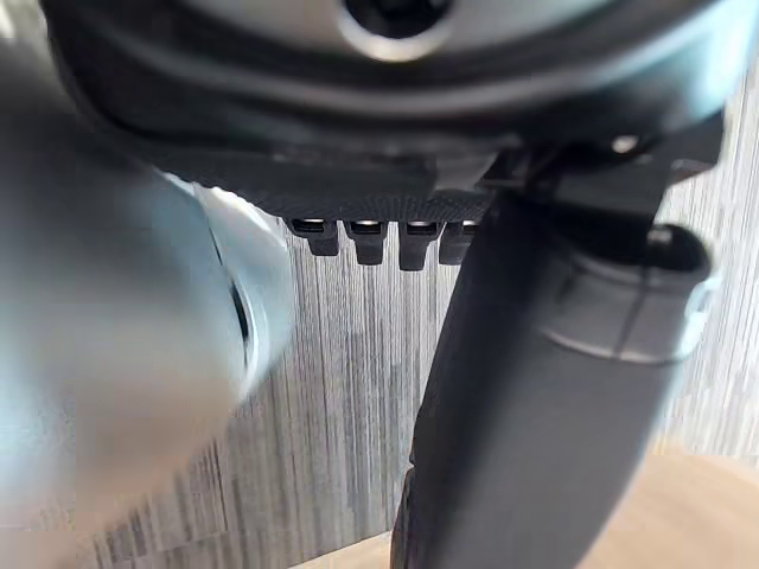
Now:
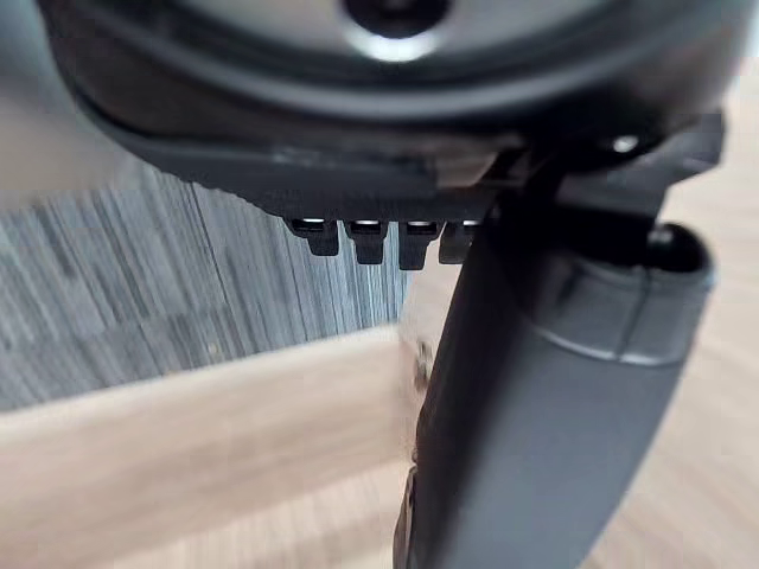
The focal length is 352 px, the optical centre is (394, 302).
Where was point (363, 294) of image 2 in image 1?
[370, 515]
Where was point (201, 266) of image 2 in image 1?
[216, 507]
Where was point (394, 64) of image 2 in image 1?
moved
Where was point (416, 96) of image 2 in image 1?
moved
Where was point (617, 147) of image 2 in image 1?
on the gripper
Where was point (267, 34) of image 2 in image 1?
on the gripper
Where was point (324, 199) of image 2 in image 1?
on the gripper
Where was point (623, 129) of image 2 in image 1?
on the gripper
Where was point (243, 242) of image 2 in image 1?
[260, 480]
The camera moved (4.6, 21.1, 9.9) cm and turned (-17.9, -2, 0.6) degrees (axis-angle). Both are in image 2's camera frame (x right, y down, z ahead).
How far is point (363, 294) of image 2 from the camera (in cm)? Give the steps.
Match in image 1: (370, 515)
Lens distortion: small
Corrected for the turn = (370, 515) rotated by (17.9, 2, -0.6) degrees = (386, 385)
Disparity in y = 385 − 294 = 91 px
Pixels from centre = 385 − 302 = 83 px
Depth = (focal length × move down − pixels from centre × move ahead) ÷ disparity = (352 × 21.1 − 83 × 9.9) ÷ 91 = (7427.2 − 821.7) ÷ 91 = 6605.5 ÷ 91 = 72.6 cm
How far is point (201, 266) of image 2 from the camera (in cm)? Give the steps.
Match in image 1: (216, 507)
Lens distortion: small
Corrected for the turn = (216, 507) rotated by (17.9, 2, -0.6) degrees = (252, 378)
Disparity in y = 378 − 266 = 112 px
Pixels from centre = 378 − 302 = 76 px
Depth = (focal length × move down − pixels from centre × move ahead) ÷ disparity = (352 × 21.1 − 76 × 9.9) ÷ 112 = (7427.2 − 752.4) ÷ 112 = 6674.8 ÷ 112 = 59.6 cm
